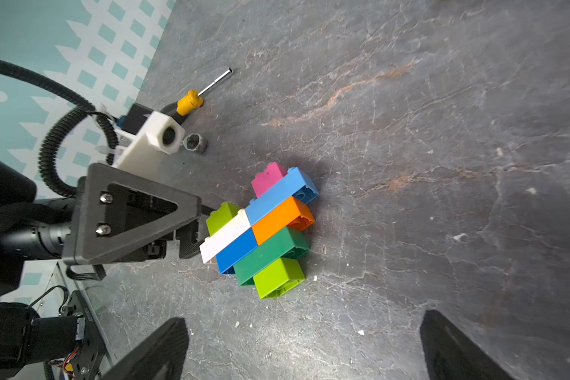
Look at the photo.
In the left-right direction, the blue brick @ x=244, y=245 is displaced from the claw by 5 centimeters to the left.
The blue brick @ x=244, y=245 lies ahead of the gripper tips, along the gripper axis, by 11 centimeters.
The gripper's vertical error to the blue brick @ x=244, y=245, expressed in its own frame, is 4 centimeters down.
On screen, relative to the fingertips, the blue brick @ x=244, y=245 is higher.
